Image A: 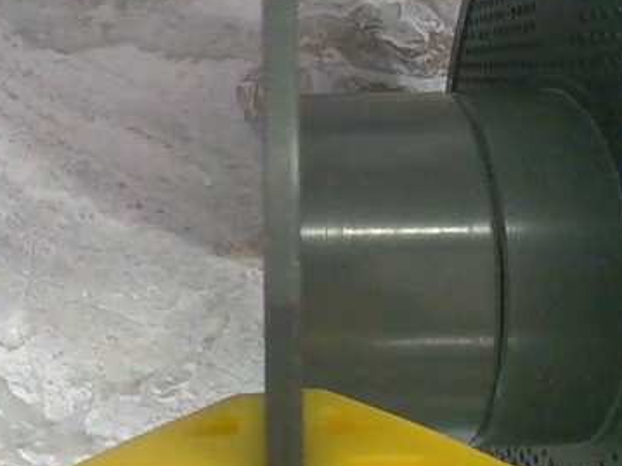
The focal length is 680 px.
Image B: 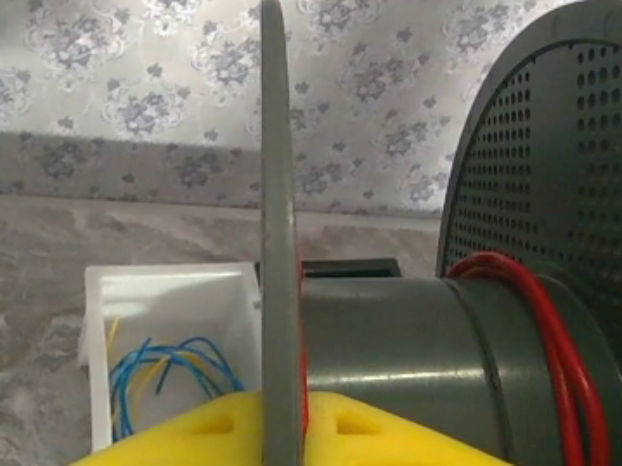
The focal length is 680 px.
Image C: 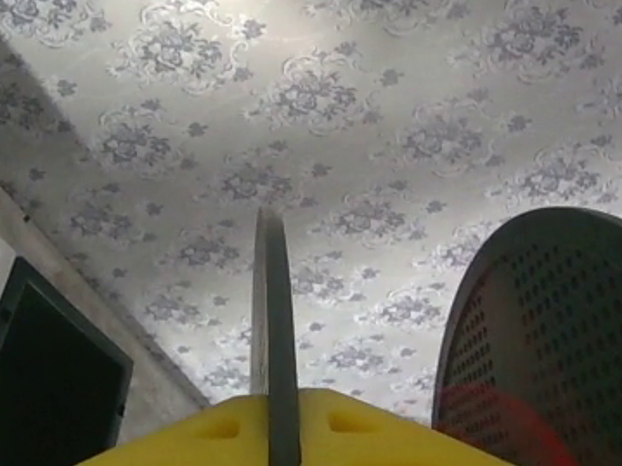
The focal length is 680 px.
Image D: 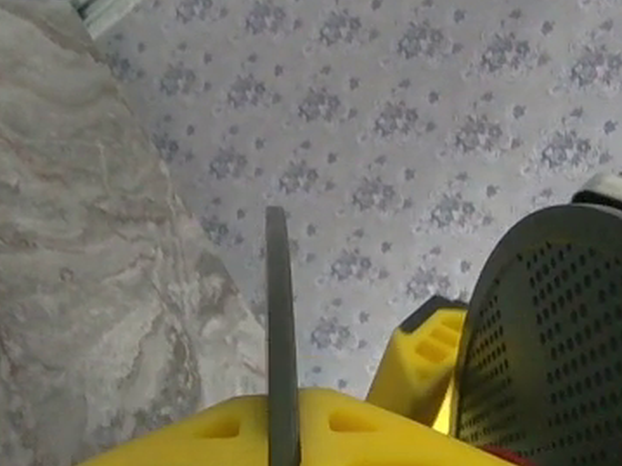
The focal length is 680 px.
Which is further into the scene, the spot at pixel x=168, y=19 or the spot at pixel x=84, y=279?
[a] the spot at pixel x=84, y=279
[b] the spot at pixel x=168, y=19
[b] the spot at pixel x=168, y=19

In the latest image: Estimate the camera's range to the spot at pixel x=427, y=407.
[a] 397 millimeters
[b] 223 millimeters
[b] 223 millimeters

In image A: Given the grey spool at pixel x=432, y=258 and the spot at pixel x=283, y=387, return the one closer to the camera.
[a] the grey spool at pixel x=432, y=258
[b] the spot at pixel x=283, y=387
[b] the spot at pixel x=283, y=387

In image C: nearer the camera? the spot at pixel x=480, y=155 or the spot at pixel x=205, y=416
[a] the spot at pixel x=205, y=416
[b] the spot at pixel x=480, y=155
[a] the spot at pixel x=205, y=416

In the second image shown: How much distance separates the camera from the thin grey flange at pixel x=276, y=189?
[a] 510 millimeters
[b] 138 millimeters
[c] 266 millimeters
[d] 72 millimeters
[d] 72 millimeters

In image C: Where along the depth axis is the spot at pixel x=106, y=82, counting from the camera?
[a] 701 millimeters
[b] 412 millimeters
[b] 412 millimeters

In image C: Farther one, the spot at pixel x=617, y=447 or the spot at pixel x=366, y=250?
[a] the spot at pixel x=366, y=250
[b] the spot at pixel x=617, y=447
[a] the spot at pixel x=366, y=250

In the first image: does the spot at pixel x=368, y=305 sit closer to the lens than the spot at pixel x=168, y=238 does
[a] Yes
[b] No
[a] Yes

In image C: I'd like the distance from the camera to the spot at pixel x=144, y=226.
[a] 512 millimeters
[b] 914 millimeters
[a] 512 millimeters

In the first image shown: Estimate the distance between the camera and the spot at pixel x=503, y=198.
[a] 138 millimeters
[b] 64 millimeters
[a] 138 millimeters

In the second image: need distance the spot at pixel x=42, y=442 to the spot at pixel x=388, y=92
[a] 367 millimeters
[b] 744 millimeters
[a] 367 millimeters

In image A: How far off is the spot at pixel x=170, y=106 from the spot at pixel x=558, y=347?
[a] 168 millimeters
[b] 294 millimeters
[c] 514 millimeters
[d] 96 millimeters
[a] 168 millimeters

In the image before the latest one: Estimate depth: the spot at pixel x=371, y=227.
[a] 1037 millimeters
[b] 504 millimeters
[b] 504 millimeters

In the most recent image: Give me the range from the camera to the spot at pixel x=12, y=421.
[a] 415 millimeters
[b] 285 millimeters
[a] 415 millimeters

